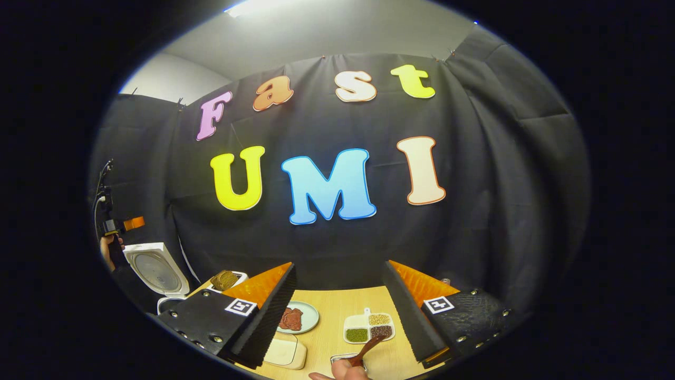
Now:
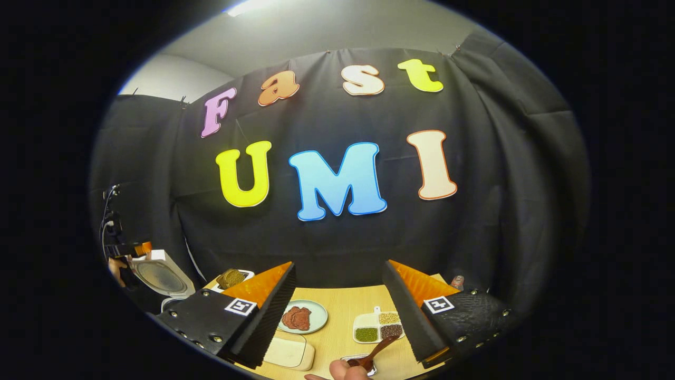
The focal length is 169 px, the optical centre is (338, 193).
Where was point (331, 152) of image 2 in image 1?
[323, 158]
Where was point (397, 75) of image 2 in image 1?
[390, 82]
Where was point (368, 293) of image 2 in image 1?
[359, 295]
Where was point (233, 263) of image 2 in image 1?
[227, 264]
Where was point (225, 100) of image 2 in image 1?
[221, 104]
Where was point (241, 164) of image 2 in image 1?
[235, 168]
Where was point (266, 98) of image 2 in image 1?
[261, 103]
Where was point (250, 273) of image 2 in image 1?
[243, 275]
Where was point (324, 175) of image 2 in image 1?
[315, 180]
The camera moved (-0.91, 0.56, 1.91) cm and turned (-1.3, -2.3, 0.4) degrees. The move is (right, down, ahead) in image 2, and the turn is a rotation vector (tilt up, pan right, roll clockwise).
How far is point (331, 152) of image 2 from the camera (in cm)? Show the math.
In image 1: (323, 158)
Lens distortion: small
With the camera's turn undone = (323, 158) rotated by (1.3, 2.3, -0.4) degrees = (330, 154)
Disparity in y = 154 - 152 = 2 px, too small to triangulate
Depth ~ 59.6 cm
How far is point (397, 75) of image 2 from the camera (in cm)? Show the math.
In image 1: (390, 82)
Lens distortion: too large to triangulate
Depth ~ 56.0 cm
